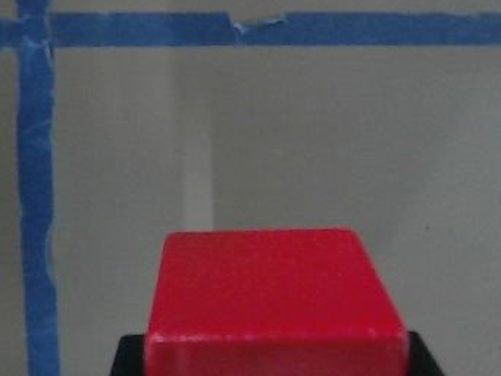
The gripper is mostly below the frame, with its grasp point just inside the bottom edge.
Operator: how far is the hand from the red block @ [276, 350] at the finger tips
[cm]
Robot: About 2.7 centimeters.
